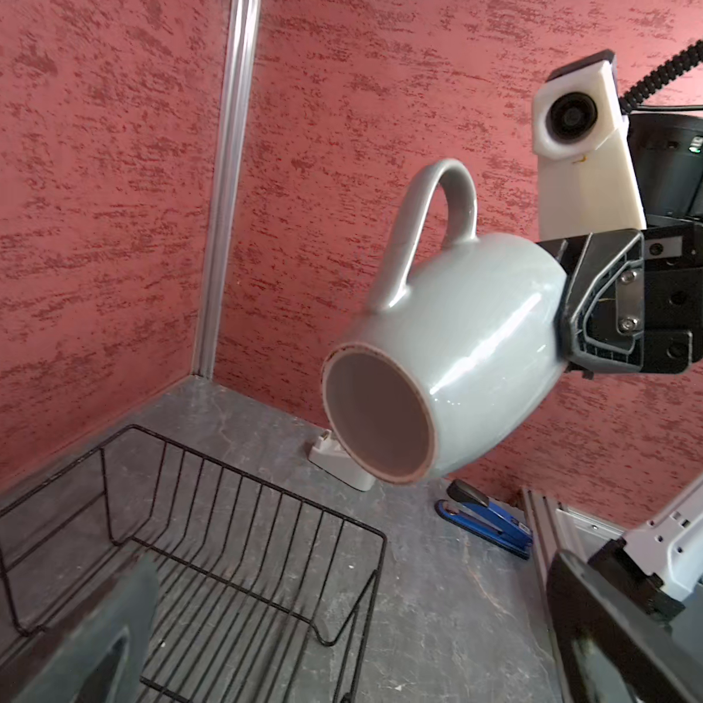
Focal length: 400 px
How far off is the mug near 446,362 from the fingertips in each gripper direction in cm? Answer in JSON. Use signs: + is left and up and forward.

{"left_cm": -3.0, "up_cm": 2.8, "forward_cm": 4.7}

